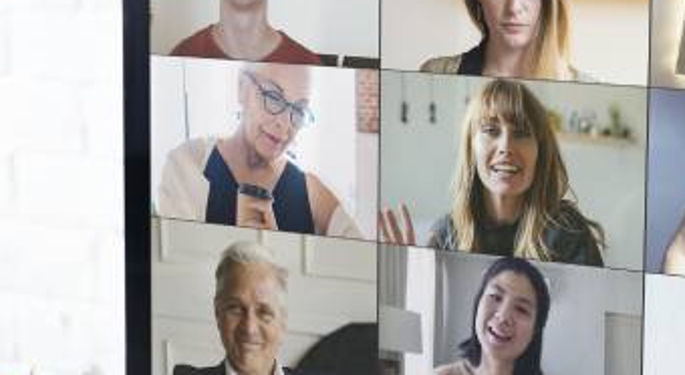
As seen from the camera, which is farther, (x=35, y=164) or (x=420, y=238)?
(x=35, y=164)

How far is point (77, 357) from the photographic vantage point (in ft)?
6.23

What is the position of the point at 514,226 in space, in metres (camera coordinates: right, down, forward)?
(0.11, 0.03, 1.19)

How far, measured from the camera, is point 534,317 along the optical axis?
1191 mm

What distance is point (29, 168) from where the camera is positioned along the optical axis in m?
1.89

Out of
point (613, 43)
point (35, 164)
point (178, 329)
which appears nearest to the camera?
point (613, 43)

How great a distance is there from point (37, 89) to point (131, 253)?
22.1 inches

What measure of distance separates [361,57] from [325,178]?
0.09 m

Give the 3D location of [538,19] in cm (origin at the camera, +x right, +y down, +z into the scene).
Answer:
(12, -10, 116)

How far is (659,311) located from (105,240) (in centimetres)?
83

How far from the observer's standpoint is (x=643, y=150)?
113 centimetres

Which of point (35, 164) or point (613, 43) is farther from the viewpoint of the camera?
point (35, 164)

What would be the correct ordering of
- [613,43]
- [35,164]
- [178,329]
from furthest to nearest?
1. [35,164]
2. [178,329]
3. [613,43]

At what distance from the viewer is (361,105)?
1232mm

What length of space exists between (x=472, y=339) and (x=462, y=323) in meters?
0.01

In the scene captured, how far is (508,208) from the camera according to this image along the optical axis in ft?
3.89

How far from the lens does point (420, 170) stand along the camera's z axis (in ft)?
3.99

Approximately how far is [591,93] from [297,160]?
22cm

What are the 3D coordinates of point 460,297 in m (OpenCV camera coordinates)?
(0.08, 0.07, 1.21)

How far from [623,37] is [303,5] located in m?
0.23

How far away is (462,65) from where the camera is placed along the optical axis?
3.89 ft

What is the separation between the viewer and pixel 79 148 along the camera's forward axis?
1.85 m
